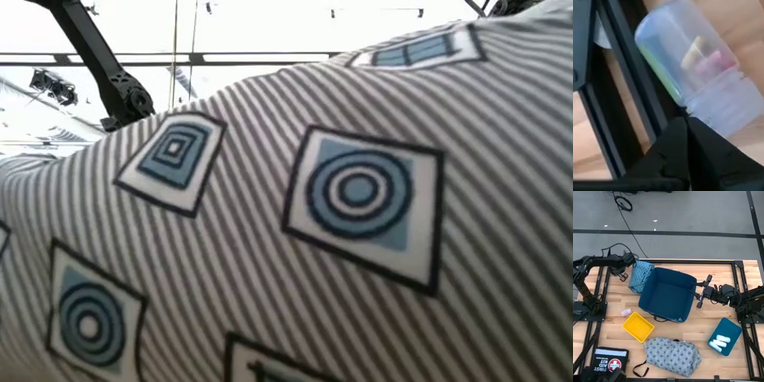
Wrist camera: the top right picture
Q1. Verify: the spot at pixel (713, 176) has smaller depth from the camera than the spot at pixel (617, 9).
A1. Yes.

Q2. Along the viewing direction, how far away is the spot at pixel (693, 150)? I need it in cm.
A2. 8.6 cm.

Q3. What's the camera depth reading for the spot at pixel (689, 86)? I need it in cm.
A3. 11.5 cm.

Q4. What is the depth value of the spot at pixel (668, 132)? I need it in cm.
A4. 8.9 cm.

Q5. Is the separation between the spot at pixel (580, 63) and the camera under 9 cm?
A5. No.

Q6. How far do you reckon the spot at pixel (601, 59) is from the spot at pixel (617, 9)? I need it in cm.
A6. 5.2 cm.

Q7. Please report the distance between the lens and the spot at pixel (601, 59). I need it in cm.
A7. 18.1 cm.

